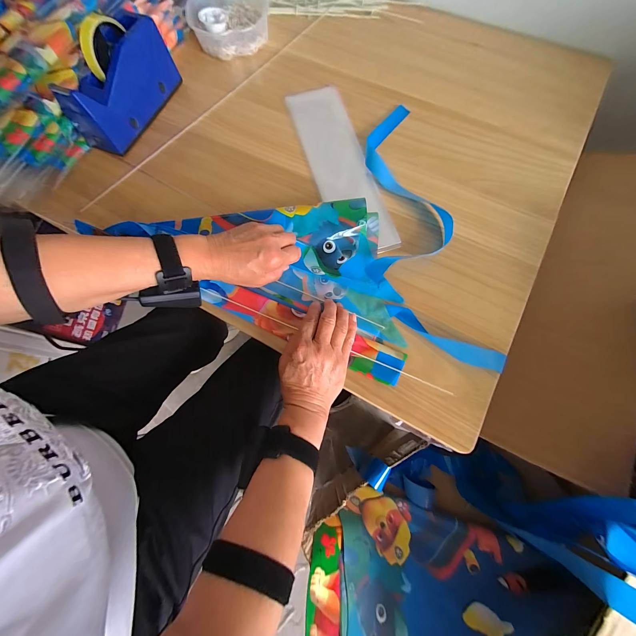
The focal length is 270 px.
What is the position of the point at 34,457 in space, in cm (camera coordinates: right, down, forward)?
(-18.2, 8.9, 17.5)

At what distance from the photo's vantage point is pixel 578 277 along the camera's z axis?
1.422 ft

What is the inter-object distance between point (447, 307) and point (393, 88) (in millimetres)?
445

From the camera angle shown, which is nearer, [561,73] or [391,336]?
[391,336]

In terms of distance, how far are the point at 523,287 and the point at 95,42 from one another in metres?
0.755

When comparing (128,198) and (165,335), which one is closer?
(165,335)

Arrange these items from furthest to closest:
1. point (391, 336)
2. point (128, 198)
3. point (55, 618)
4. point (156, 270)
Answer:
point (128, 198) → point (391, 336) → point (156, 270) → point (55, 618)

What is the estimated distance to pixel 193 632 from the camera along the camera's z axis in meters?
0.182

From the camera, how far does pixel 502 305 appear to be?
38.2 centimetres

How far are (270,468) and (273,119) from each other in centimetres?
56.1

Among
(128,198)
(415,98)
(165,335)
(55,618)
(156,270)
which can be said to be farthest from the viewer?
(415,98)

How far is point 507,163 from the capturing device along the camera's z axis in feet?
1.498

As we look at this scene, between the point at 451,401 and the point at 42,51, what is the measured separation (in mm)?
791

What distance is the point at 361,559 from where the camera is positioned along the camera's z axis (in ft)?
1.371

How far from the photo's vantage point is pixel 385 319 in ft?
1.233

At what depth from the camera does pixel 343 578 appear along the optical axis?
0.390 metres

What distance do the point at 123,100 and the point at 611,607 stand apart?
0.955 metres

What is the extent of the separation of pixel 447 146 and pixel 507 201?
5.54 inches

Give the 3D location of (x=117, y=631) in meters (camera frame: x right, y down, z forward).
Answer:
(-0.167, 0.261, 0.228)

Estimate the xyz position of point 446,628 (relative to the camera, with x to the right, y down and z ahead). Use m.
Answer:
(0.191, 0.463, 0.409)

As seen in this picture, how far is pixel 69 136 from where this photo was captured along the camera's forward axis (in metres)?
0.467

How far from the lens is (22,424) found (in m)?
0.186
